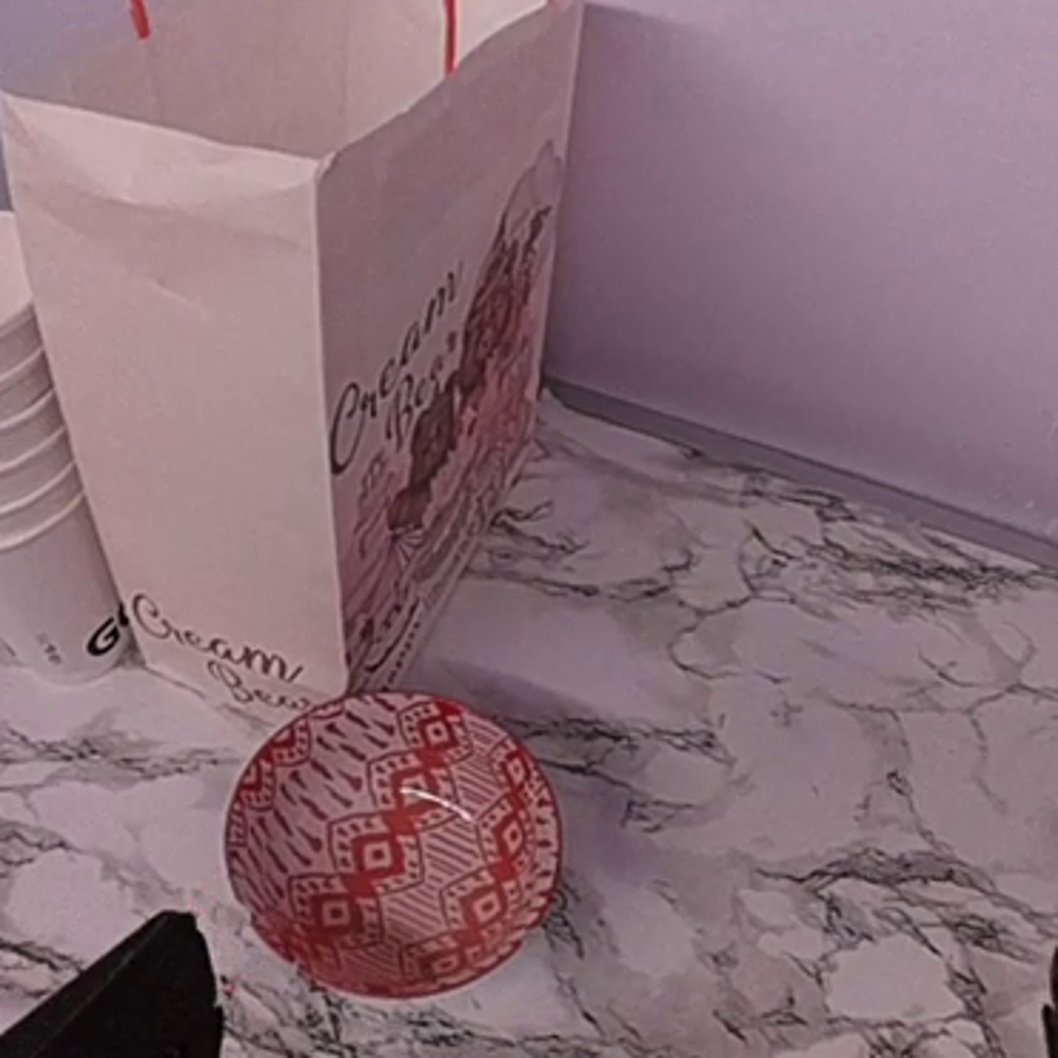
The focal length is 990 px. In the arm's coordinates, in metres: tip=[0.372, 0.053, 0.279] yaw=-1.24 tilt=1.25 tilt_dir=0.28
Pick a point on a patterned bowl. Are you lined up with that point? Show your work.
Patterned bowl: at (394, 825)
Where the gripper would land if lowered straight down: below the image
Error right in the image ~ -0.057 m
Error up in the image ~ 0.133 m
Image right, in the arm's axes = (cos(yaw), sin(yaw)) = (cos(-1.24), sin(-1.24)) = (0.325, -0.946)
Image up, in the arm's axes = (-sin(yaw), cos(yaw)) = (0.946, 0.325)
Move = error right * image right + error up * image up = -0.057 * (0.325, -0.946) + 0.133 * (0.946, 0.325) = (0.107, 0.097) m
New position = tip + move = (0.372, 0.053) + (0.107, 0.097) = (0.479, 0.150) m
Length of the move = sqrt(0.107**2 + 0.097**2) = 0.144 m
Lined up (within 0.02 m)? 0.144 >= 0.02, so no
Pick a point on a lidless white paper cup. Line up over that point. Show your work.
Lidless white paper cup: at (38, 586)
Where the gripper would land if lowered straight down: below the image
Error right in the image ~ -0.210 m
Error up in the image ~ 0.187 m
Image right, in the arm's axes = (cos(yaw), sin(yaw)) = (cos(-1.24), sin(-1.24)) = (0.325, -0.946)
Image up, in the arm's axes = (-sin(yaw), cos(yaw)) = (0.946, 0.325)
Move = error right * image right + error up * image up = -0.210 * (0.325, -0.946) + 0.187 * (0.946, 0.325) = (0.109, 0.259) m
New position = tip + move = (0.372, 0.053) + (0.109, 0.259) = (0.481, 0.312) m
Length of the move = sqrt(0.109**2 + 0.259**2) = 0.281 m
Lined up to begin with (within 0.02 m)? 0.281 >= 0.02, so no
